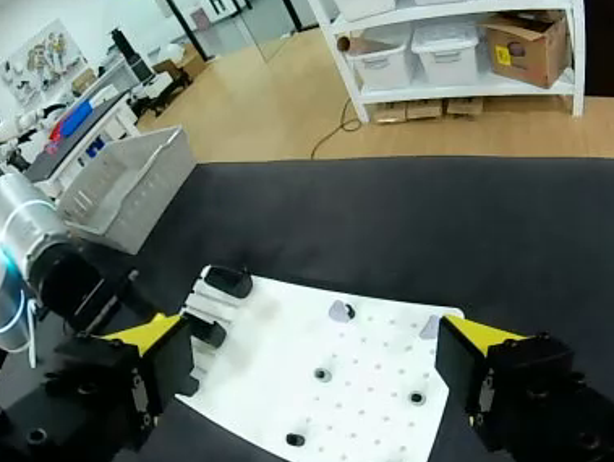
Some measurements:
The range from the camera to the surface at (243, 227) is 44.0 centimeters.
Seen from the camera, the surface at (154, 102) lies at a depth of 344.1 centimeters.
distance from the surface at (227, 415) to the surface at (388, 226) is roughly 24.3 centimeters
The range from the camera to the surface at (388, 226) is 34.2 centimeters.
